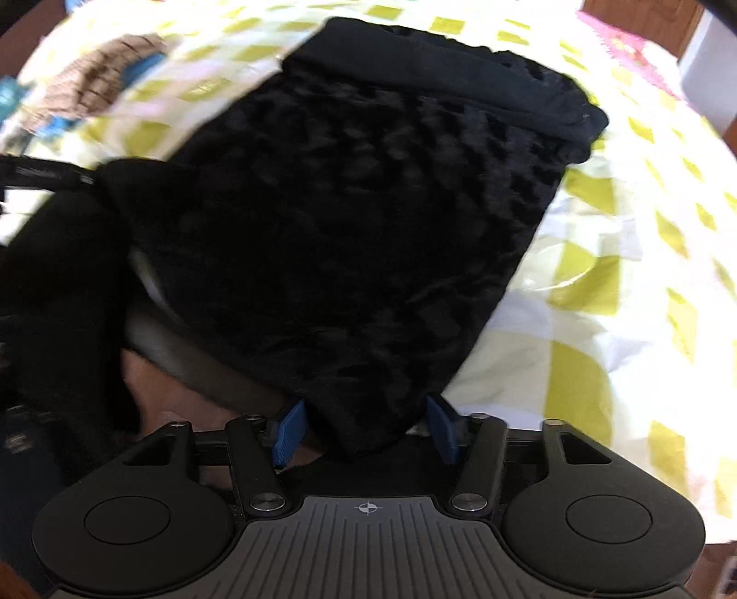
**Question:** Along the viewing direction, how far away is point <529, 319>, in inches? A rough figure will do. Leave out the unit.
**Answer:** 8

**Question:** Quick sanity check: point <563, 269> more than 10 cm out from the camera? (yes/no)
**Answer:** Yes

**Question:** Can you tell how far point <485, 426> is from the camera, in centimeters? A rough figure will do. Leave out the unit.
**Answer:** 9

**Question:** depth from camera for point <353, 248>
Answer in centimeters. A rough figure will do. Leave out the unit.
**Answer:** 20

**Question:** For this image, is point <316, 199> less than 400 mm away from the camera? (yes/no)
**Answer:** Yes

